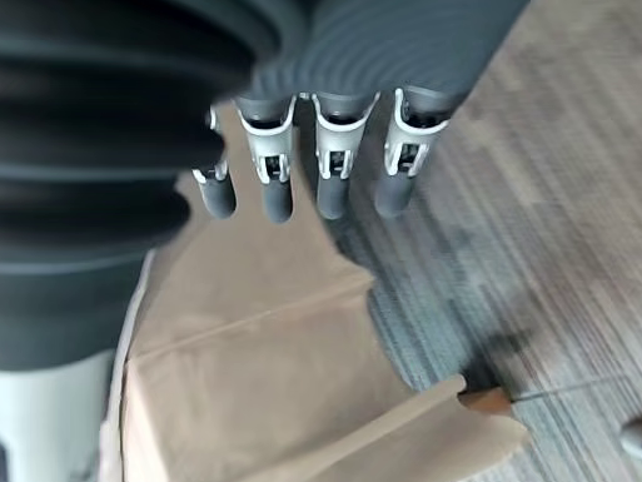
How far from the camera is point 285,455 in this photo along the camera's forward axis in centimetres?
38.1

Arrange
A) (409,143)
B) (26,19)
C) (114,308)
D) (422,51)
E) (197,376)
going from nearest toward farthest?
(26,19) < (114,308) < (422,51) < (409,143) < (197,376)

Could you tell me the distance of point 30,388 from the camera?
5.9 cm

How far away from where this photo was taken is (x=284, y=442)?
38.8 cm

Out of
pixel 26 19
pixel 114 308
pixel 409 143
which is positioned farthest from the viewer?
pixel 409 143

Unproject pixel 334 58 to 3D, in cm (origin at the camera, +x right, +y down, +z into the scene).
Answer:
(0.2, -3.6, 8.3)

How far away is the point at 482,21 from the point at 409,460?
47.8 centimetres

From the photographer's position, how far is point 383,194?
17.4 centimetres

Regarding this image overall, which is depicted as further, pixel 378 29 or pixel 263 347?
pixel 263 347

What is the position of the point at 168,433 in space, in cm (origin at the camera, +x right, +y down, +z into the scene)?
(-14.5, 18.4, 34.7)

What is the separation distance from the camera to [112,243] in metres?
0.057

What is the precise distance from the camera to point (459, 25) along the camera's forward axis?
0.082 meters

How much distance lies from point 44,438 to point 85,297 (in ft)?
0.098

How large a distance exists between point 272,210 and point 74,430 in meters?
0.126

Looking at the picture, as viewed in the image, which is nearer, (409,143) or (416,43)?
(416,43)

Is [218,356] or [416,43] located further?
[218,356]

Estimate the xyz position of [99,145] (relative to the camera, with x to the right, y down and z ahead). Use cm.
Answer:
(-2.9, -1.3, 5.1)

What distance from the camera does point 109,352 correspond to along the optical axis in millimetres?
70

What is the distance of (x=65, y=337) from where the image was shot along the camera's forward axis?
5.9cm

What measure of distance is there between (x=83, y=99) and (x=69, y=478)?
2.95 inches

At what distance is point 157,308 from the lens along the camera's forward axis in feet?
1.273

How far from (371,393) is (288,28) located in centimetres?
45.7
